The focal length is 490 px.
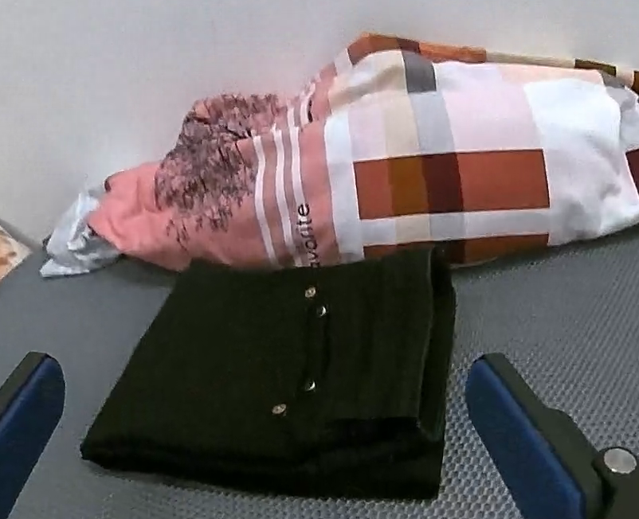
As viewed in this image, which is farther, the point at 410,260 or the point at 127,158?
the point at 127,158

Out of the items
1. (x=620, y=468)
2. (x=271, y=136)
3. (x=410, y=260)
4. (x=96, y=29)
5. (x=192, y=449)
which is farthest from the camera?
(x=96, y=29)

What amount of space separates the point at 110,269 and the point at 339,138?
0.359 m

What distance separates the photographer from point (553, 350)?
341mm

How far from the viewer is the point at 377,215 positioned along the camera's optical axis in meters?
0.427

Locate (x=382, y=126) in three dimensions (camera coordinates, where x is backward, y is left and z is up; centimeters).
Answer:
(-43.3, -5.8, 11.9)

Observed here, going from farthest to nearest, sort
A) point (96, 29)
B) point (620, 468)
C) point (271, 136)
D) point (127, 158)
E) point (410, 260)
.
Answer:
point (127, 158) → point (96, 29) → point (271, 136) → point (410, 260) → point (620, 468)

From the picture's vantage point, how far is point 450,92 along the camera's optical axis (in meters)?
0.437

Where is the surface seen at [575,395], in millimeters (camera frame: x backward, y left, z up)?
(-303, -180, -97)

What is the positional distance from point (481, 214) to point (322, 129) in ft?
0.544

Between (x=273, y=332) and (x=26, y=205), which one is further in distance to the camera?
(x=26, y=205)

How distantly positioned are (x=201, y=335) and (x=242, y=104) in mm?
309

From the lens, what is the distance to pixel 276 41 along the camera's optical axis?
0.548 metres

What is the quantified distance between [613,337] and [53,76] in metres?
0.768

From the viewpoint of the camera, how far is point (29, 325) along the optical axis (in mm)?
534

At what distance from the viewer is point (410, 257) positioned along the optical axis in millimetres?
386

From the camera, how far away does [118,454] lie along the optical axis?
327 millimetres

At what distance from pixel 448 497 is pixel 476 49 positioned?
1.497ft

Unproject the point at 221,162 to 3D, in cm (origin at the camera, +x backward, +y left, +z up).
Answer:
(-49.8, 10.1, 10.0)

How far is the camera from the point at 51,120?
2.200 feet

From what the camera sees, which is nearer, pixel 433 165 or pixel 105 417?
pixel 105 417

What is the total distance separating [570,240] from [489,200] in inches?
3.80

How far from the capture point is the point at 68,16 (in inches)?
22.42
